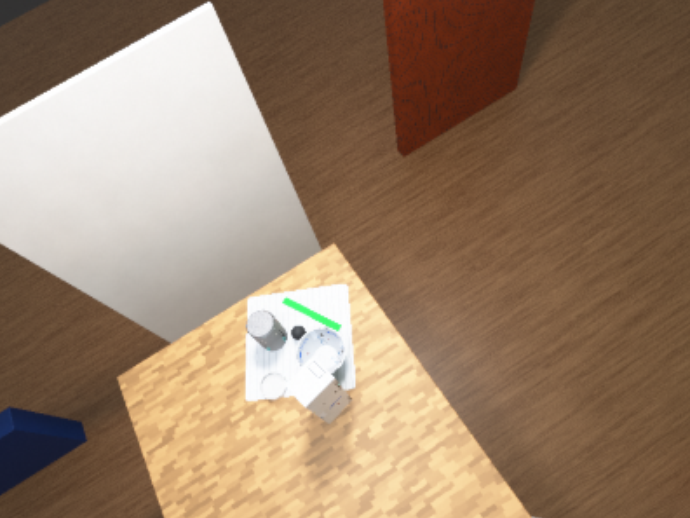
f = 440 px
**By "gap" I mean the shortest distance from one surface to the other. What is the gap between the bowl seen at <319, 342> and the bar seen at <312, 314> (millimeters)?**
32 millimeters

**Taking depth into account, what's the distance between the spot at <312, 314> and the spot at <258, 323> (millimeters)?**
161 millimeters

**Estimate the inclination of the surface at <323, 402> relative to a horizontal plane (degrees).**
89°

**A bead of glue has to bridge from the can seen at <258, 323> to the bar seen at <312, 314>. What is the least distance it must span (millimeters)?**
56 millimeters

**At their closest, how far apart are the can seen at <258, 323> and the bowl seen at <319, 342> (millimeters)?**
52 millimeters

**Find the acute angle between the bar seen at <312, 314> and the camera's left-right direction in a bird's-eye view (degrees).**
31°

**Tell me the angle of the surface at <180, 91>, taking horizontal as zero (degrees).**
90°

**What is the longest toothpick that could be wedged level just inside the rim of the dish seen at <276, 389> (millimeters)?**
65 millimeters

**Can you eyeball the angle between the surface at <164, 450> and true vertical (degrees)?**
90°

